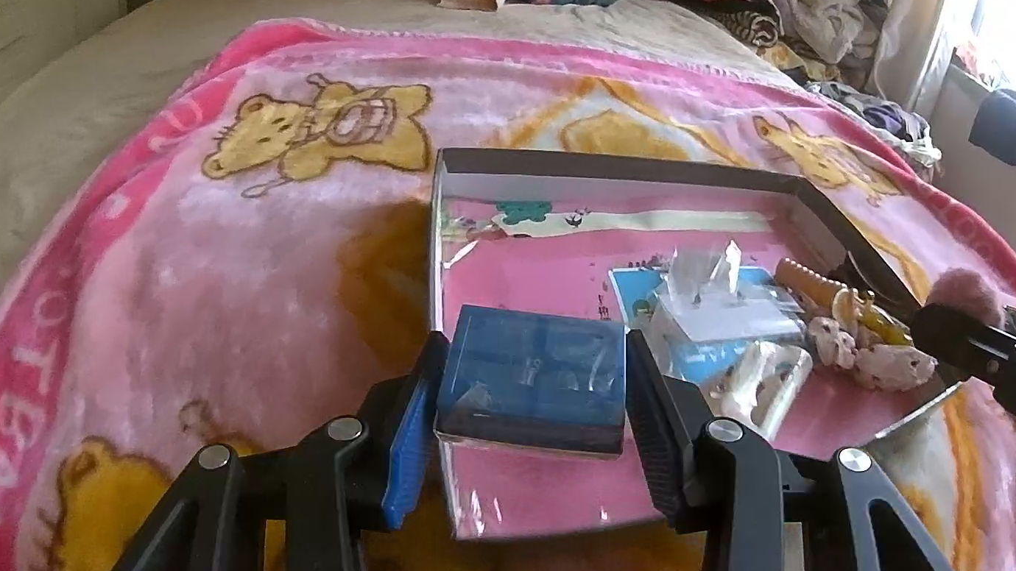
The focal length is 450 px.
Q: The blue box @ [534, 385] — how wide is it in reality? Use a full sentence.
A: Side to side, the width of the blue box @ [534, 385] is about 4.1 cm.
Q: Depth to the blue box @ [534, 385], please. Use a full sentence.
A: From the viewpoint of this photo, the blue box @ [534, 385] is 9.6 cm away.
